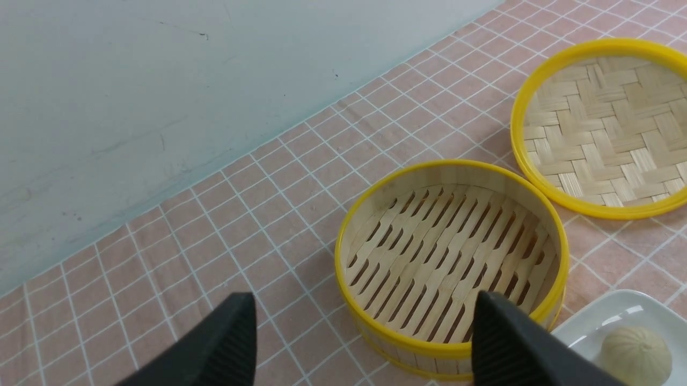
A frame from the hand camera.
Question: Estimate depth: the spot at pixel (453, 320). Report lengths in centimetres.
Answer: 45.7 centimetres

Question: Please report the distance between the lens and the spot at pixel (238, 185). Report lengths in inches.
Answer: 26.7 inches

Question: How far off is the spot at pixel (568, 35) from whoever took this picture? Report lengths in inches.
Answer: 29.1 inches

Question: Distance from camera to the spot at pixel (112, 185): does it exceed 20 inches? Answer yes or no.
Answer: yes

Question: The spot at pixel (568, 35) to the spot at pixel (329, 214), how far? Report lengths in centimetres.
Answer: 46.4 centimetres

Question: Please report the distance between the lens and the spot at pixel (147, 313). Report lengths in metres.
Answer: 0.569 metres

